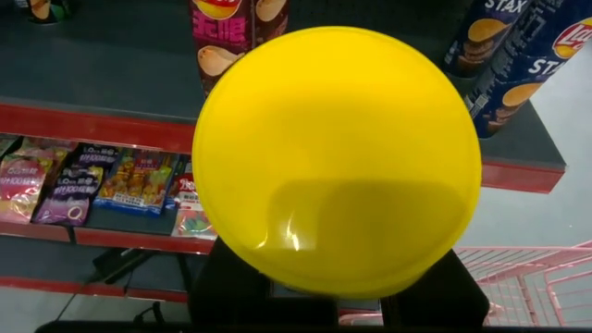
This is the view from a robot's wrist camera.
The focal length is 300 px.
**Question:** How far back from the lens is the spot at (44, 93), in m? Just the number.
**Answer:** 0.410

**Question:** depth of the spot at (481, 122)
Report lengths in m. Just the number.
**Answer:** 0.424

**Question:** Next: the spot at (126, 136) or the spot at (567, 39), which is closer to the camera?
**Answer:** spot at (567, 39)

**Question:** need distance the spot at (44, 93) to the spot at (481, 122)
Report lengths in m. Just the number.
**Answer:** 0.599

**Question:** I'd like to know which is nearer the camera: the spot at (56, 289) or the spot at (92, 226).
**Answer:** spot at (92, 226)

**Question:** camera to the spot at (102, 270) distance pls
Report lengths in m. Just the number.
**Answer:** 1.028

